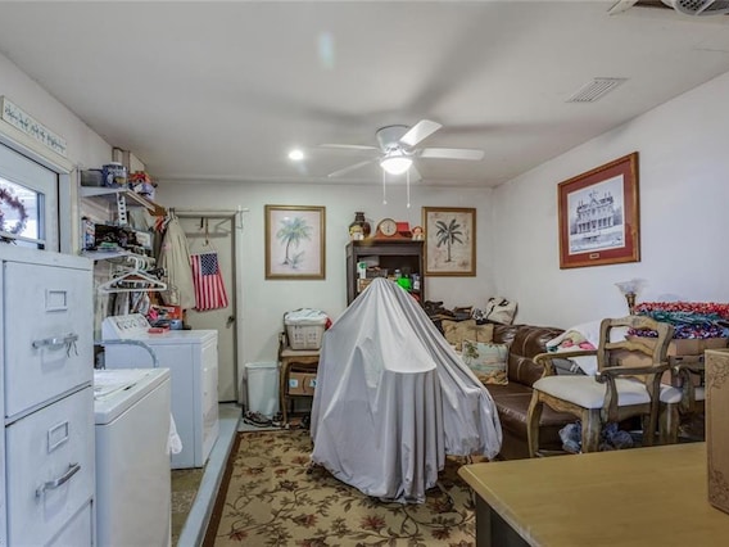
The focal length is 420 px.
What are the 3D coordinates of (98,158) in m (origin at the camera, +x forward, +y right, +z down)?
(3.08, -1.99, -0.86)

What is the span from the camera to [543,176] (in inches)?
160

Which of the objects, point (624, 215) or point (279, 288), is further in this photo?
point (279, 288)

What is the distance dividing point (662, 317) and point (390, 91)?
2.05 meters

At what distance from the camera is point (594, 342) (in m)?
2.97

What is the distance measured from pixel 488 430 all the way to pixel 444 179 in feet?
9.54

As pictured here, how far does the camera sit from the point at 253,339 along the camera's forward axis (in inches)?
178

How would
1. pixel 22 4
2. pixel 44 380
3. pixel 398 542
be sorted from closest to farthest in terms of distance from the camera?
pixel 44 380
pixel 22 4
pixel 398 542

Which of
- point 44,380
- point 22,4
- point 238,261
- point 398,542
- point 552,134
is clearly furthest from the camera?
point 238,261

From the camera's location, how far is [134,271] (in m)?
3.08

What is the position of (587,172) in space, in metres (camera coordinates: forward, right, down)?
(3.44, 1.81, -0.82)

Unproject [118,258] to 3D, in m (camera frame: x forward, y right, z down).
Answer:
(3.23, -1.93, -0.12)

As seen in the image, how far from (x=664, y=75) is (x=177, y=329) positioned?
13.0 ft

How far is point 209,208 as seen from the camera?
4444mm

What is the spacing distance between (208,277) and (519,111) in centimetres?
335

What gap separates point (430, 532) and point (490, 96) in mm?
2546

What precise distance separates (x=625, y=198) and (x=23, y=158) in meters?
3.85

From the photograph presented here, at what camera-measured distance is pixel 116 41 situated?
6.31 ft

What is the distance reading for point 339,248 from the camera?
471 centimetres

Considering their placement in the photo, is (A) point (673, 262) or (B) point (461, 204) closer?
(A) point (673, 262)

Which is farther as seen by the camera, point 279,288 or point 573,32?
point 279,288

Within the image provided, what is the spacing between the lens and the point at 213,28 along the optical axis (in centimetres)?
185

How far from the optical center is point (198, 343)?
3.03 meters
